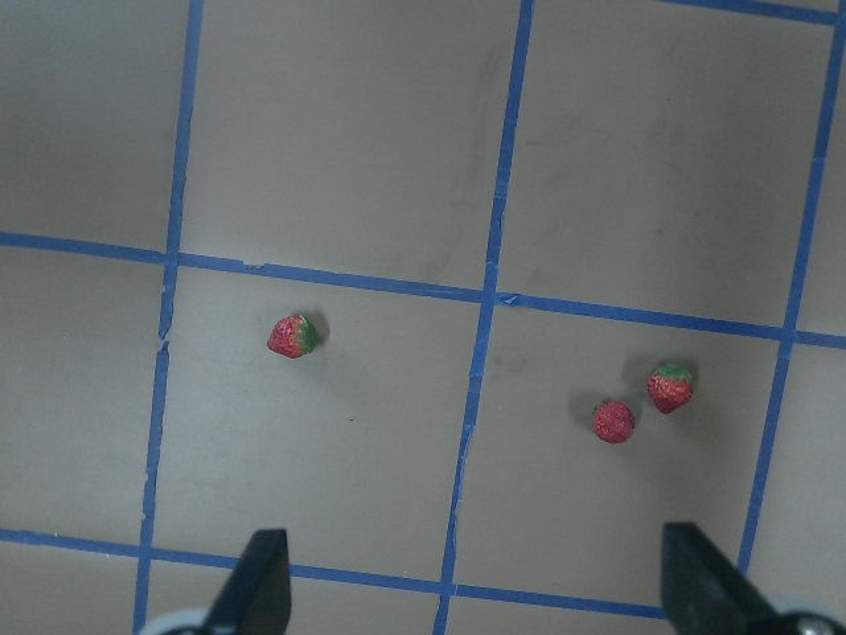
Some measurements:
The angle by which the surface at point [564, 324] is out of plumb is 90°.
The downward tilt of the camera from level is 85°.
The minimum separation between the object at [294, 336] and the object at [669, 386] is 25 cm.
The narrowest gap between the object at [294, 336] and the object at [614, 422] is 22 cm.
